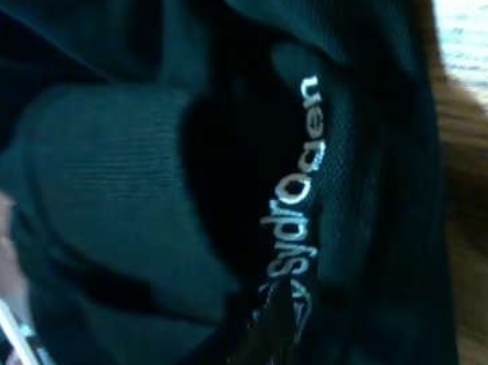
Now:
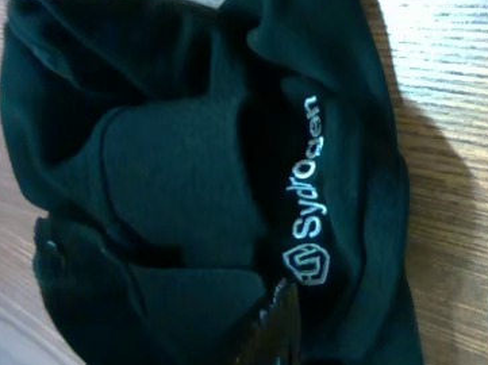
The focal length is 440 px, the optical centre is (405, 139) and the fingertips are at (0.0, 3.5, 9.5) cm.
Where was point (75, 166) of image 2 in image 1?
[2, 168]
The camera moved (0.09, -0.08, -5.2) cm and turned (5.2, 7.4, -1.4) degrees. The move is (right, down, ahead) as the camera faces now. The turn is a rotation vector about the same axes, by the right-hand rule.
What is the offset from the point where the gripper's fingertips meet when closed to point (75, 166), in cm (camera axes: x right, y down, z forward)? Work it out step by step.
Same point in image 1: (2, 168)
Lens distortion: small
With the camera's turn undone = (2, 168) rotated by (-5.2, -7.4, 1.4) degrees = (-124, 204)
Parallax in x = -124 - 75 = -199 px
Pixels from centre = -124 - 405 = -529 px
Depth = (focal length * move right - pixels from centre * move ahead) / parallax = (440 * 0.09 - (-529) * (-5.2)) / (-199) = (39.6 - 2750.8) / (-199) = -2711.2 / (-199) = 13.6 cm
Right of the camera ≈ -10.4 cm
Down from the camera ≈ 0.9 cm
Offset = (right, down, depth) - fingertips = (-10.4, 0.9, 13.6) - (0.0, 3.5, 9.5) = (-10.4, -2.6, 4.1) cm
If I closed now, would that point be between the fingertips? no
